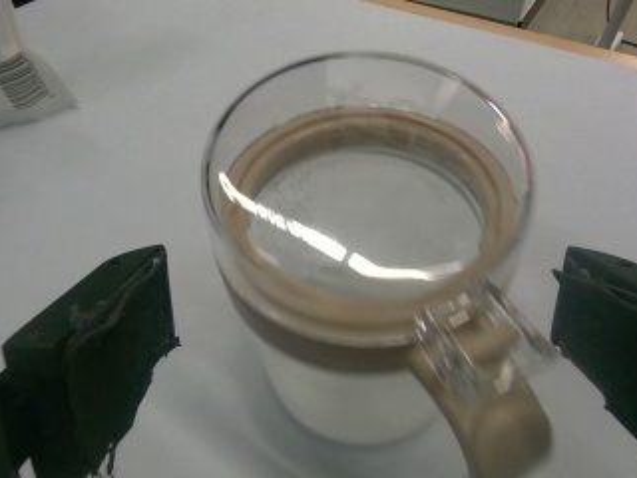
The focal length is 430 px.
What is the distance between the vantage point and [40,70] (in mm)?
284

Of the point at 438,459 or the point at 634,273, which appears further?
the point at 438,459

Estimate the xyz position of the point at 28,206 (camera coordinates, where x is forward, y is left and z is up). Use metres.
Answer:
(0.250, 0.167, 0.019)

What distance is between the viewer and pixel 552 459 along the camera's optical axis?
154 millimetres

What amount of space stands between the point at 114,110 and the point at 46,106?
44 mm

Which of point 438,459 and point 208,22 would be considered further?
point 208,22

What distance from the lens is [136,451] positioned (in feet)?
0.541

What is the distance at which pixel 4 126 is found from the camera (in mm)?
297

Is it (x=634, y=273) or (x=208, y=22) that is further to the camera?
(x=208, y=22)

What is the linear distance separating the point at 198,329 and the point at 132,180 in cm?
11.4

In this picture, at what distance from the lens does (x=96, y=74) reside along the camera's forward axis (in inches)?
13.13

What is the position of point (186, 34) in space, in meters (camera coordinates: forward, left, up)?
(0.366, 0.112, 0.173)

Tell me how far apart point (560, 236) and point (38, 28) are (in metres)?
0.451

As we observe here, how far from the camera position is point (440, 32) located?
34.7 centimetres

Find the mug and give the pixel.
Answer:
(371, 247)

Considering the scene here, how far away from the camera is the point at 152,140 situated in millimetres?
280

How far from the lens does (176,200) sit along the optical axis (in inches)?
9.71

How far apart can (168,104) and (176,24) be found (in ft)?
0.396
